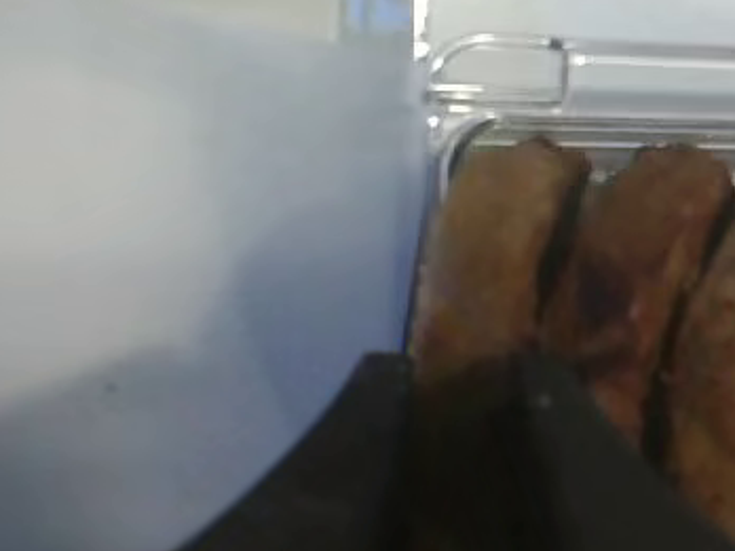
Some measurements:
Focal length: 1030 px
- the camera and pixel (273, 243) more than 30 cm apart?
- No.
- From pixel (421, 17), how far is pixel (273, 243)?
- About 4.8 cm.
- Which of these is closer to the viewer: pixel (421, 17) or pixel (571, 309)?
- Pixel (571, 309).
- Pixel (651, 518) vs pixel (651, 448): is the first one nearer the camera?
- Yes.
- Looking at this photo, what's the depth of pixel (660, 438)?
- About 14.2 cm.
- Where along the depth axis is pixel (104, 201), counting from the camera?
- About 18.0 cm.
